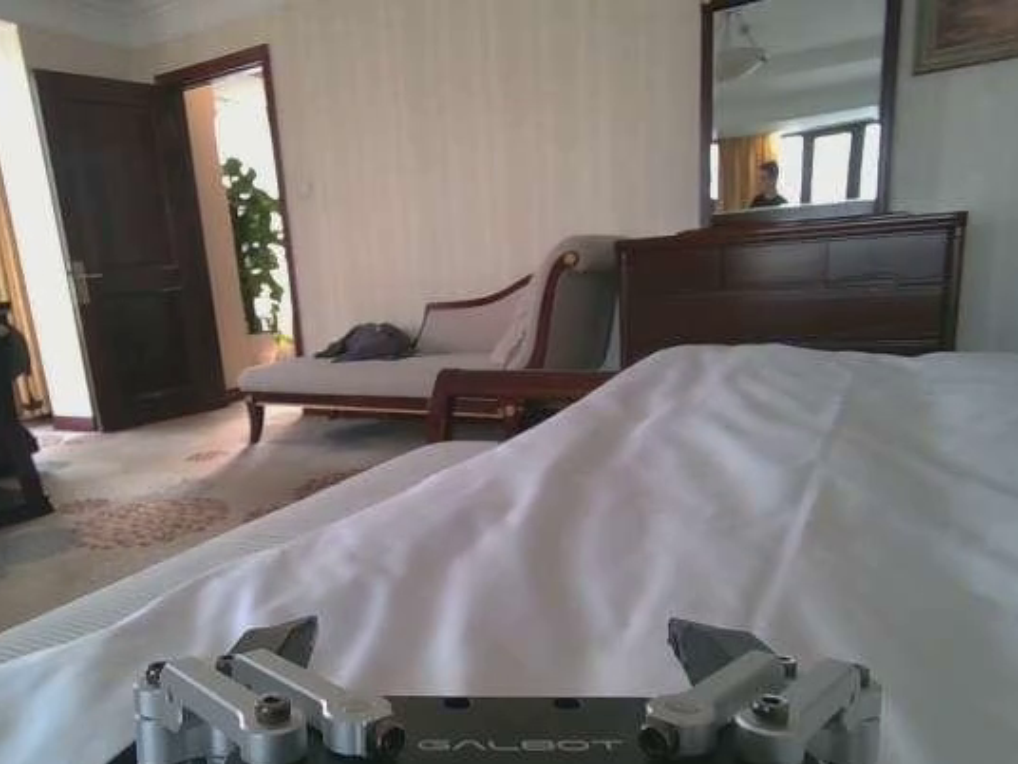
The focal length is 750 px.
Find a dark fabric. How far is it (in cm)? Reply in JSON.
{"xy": [373, 341], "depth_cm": 374.9}
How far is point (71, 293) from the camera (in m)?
4.03
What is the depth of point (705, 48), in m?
2.98
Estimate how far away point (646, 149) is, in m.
3.26
